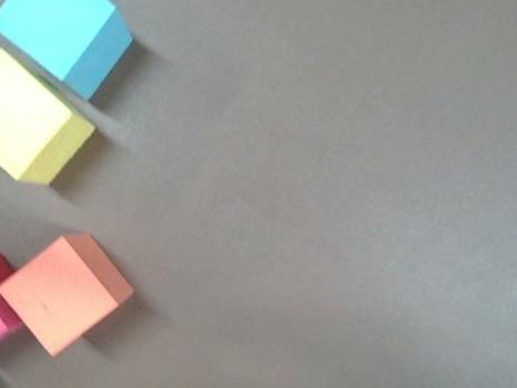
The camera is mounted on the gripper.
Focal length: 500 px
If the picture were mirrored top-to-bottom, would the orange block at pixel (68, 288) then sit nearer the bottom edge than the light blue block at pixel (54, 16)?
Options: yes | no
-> no
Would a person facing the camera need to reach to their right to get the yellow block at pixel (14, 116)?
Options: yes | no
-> yes
